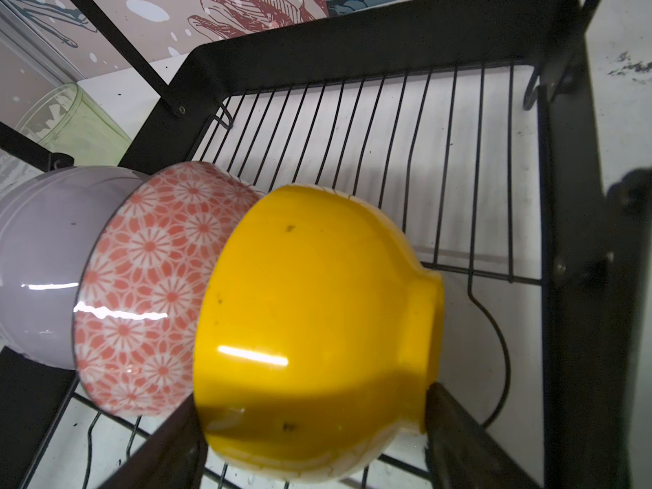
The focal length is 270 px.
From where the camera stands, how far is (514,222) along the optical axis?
16.8cm

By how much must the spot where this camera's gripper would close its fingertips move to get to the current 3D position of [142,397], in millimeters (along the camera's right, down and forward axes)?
(-63, 2, 3)

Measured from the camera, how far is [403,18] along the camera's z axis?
189 mm

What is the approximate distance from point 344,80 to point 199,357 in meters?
0.235

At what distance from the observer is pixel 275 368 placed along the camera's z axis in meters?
0.072

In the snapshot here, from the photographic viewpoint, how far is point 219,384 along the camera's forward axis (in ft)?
0.243

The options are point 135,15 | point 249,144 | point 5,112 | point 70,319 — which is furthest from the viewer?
point 5,112

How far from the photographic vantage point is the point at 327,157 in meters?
0.223

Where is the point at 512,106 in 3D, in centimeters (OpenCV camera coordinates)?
(13.4, -9.3, 20.0)

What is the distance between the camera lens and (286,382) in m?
0.072

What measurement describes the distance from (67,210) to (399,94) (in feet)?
0.741

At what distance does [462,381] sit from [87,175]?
220mm

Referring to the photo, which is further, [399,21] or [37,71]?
[37,71]

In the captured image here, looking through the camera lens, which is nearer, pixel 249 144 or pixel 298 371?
pixel 298 371

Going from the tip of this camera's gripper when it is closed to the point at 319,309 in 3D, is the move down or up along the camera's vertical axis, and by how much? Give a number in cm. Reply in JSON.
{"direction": "up", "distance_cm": 3.3}

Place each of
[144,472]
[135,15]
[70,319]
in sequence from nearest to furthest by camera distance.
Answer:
[144,472] → [70,319] → [135,15]

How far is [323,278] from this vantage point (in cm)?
7.7

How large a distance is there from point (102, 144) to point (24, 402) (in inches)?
8.12

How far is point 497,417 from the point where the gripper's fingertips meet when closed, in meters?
0.102

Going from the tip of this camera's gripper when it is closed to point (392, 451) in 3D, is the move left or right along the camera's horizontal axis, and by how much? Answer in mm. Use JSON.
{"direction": "right", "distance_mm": 37}

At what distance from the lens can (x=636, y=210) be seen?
67mm

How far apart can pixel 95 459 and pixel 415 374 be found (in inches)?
9.69

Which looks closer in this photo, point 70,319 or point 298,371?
point 298,371

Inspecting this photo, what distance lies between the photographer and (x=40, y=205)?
0.125m

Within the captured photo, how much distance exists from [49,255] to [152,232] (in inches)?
2.61

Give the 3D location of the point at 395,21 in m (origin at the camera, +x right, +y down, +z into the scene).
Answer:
(0.049, -0.147, 0.192)

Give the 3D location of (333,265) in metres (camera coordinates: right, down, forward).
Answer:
(0.002, 0.005, 0.079)
